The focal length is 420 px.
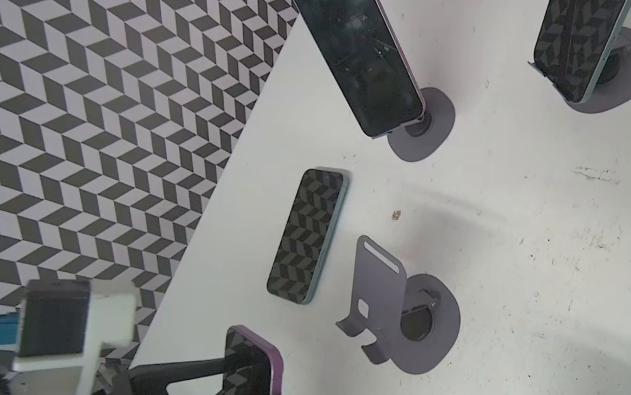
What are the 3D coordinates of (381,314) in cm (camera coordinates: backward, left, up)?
(-32.5, -5.4, -8.6)

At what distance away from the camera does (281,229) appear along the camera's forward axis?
548 millimetres

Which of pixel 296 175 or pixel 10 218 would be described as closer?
pixel 296 175

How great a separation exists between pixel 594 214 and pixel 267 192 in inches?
15.78

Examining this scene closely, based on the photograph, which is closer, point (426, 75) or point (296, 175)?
point (426, 75)

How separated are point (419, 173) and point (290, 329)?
216mm

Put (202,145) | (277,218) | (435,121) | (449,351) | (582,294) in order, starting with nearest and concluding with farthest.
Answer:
(582,294) < (449,351) < (435,121) < (277,218) < (202,145)

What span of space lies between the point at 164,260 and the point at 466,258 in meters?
0.50

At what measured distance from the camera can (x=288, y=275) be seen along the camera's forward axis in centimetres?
50.3

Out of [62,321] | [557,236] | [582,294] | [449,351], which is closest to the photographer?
[62,321]

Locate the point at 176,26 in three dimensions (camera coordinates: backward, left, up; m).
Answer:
(-0.650, 0.175, 0.216)

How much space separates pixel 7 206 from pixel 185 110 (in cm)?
22.6

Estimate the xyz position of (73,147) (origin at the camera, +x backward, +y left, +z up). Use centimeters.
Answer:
(-62.2, 28.4, 5.6)

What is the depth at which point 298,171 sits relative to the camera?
1.842ft

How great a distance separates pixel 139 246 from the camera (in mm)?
694

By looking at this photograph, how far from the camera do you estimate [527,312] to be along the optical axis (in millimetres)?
318

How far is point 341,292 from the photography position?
0.46 metres

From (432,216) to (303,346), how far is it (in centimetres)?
19.2

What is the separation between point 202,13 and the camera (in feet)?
2.18

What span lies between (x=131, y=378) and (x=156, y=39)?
0.45m

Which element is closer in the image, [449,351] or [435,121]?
[449,351]

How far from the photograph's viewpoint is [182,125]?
68.7 centimetres

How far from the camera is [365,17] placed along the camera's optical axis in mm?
374
